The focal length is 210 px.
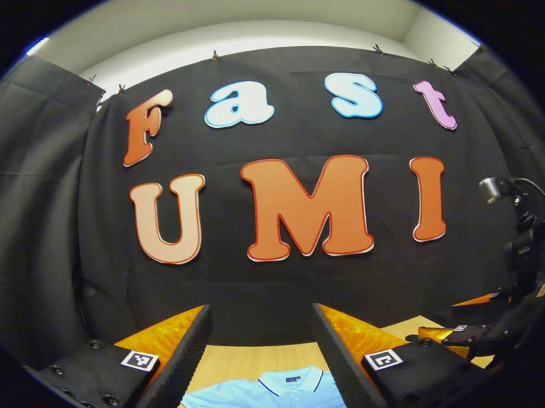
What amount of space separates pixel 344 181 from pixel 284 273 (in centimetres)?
35.5

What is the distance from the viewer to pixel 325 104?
25.71 inches

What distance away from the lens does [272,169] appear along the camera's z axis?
23.85 inches

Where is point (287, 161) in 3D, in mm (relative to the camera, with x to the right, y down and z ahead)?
(46, -145, 614)

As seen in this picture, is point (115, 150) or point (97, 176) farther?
point (115, 150)

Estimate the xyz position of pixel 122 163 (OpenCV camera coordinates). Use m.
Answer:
(-0.651, -0.216, 0.724)

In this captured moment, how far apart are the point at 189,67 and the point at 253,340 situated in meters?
1.387

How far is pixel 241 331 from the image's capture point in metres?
0.567

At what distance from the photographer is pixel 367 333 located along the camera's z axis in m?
0.092

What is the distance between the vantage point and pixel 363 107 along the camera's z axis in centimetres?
63.9

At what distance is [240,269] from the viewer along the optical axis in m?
0.585

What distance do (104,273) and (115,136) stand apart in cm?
72.1

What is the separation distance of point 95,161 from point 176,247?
61.2 centimetres

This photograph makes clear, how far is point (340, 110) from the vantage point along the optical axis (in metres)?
0.639

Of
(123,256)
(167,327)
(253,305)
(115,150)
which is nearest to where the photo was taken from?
(167,327)

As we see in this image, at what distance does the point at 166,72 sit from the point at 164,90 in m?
0.198

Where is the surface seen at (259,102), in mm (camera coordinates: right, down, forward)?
(-41, -424, 680)

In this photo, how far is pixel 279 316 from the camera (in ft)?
1.863

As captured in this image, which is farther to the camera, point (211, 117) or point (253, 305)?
point (211, 117)

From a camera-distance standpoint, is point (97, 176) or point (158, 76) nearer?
point (97, 176)

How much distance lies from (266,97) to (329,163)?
373 millimetres

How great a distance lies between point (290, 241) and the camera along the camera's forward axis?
58.1cm

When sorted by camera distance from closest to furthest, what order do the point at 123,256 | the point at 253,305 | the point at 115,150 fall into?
1. the point at 253,305
2. the point at 123,256
3. the point at 115,150
